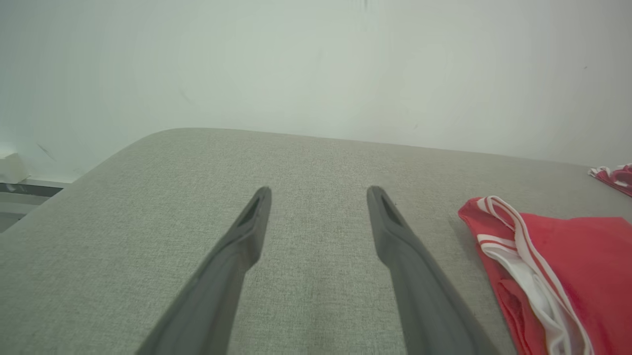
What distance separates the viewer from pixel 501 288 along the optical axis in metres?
0.201

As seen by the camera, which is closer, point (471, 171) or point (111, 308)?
point (111, 308)

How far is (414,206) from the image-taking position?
0.288 meters

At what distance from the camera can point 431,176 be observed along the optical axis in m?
0.353

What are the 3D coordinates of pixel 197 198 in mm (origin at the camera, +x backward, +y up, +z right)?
(-275, -13, -139)

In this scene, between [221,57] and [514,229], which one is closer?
[514,229]

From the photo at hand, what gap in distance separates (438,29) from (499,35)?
147mm

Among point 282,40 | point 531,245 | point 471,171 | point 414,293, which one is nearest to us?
point 414,293

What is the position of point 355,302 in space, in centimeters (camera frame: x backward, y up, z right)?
(-19.1, -9.3, 3.1)

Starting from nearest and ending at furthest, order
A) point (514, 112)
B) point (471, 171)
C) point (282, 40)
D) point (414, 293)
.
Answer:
1. point (414, 293)
2. point (471, 171)
3. point (282, 40)
4. point (514, 112)

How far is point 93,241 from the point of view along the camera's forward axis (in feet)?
0.722

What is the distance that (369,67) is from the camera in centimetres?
56.2

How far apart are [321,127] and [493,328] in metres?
0.544

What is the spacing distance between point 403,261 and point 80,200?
1.198ft

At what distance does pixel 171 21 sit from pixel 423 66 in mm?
583

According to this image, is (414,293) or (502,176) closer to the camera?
(414,293)

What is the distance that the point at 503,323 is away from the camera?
186 mm

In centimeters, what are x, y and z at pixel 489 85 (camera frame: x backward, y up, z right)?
(-58.0, 25.4, 42.6)

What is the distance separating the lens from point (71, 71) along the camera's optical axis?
0.554 meters

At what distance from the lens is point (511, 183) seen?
365 millimetres

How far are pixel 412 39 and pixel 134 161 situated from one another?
600mm

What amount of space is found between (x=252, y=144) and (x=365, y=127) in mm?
342

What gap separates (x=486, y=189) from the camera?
33.9 cm
